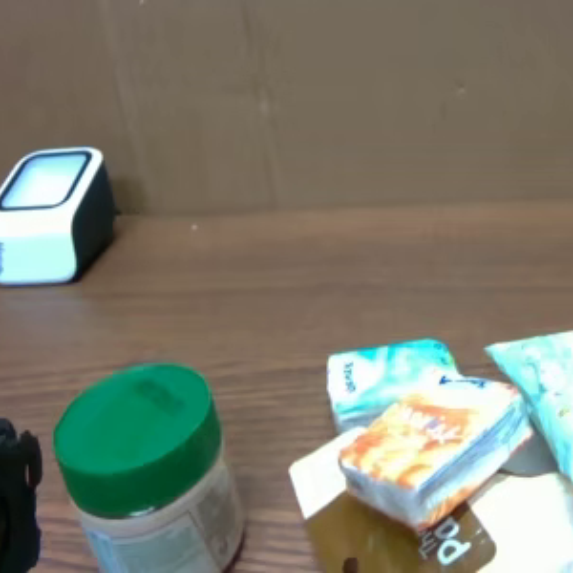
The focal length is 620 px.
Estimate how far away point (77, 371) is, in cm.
43.1
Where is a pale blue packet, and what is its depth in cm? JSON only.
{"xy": [377, 373], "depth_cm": 35.3}
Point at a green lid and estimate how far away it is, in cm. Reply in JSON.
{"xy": [138, 428], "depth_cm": 25.1}
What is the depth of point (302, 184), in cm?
64.8
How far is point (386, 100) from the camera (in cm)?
59.7
